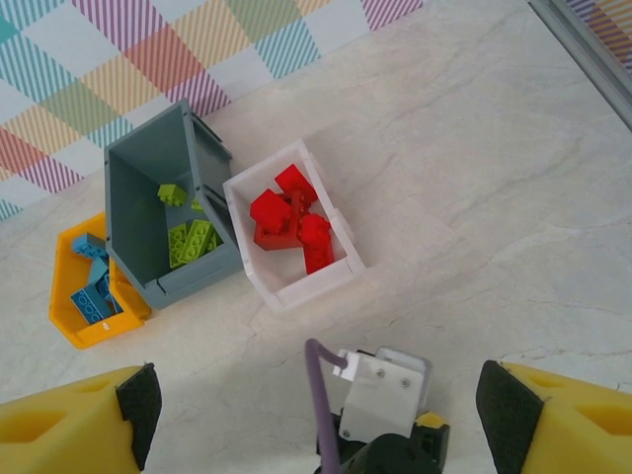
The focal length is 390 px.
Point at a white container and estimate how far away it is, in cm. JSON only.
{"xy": [275, 272], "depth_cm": 50.3}
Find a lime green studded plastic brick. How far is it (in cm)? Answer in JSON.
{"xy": [172, 195], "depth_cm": 60.8}
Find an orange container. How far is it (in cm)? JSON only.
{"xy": [71, 266], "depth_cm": 58.9}
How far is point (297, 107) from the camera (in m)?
0.62
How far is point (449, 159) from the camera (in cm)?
48.2
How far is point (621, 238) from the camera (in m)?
0.38
